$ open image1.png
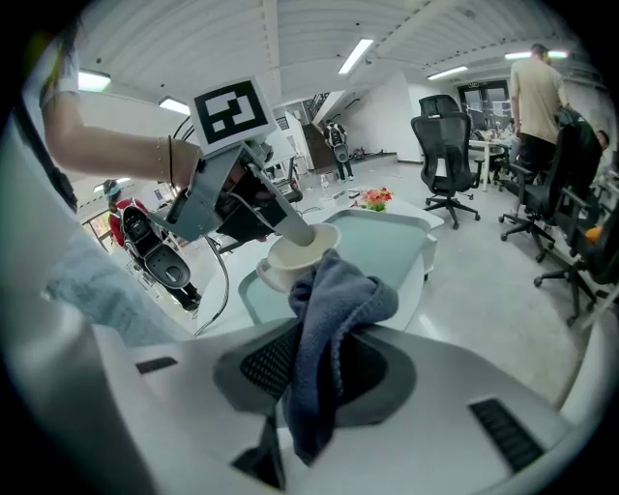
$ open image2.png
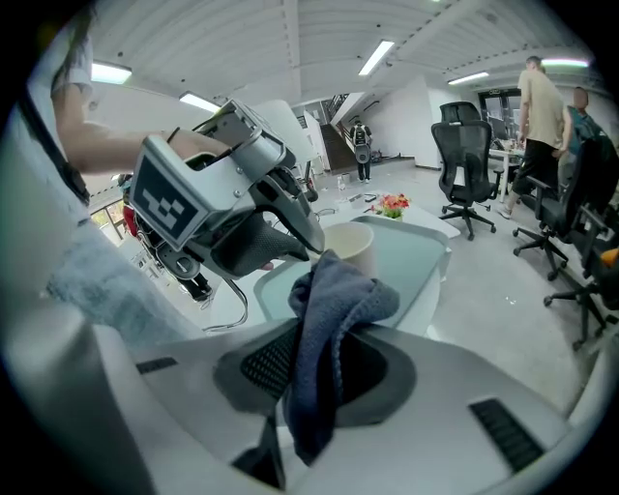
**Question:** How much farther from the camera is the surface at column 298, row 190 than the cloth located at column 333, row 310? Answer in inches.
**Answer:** approx. 2.3 in

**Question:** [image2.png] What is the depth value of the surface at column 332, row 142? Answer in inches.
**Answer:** approx. 198.8 in

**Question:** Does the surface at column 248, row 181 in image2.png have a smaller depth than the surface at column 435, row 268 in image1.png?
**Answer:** yes

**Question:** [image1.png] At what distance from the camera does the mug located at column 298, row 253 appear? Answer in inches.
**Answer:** approx. 6.9 in

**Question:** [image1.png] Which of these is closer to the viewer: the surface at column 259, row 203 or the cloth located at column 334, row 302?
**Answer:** the cloth located at column 334, row 302

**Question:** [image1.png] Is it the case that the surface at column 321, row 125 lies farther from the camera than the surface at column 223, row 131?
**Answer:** yes

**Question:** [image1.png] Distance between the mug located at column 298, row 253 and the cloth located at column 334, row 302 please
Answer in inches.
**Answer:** approx. 3.8 in

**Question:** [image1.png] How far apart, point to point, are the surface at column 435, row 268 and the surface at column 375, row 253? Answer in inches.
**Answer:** approx. 38.2 in

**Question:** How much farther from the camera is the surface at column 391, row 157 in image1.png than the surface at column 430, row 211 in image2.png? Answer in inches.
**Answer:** 89.5 in

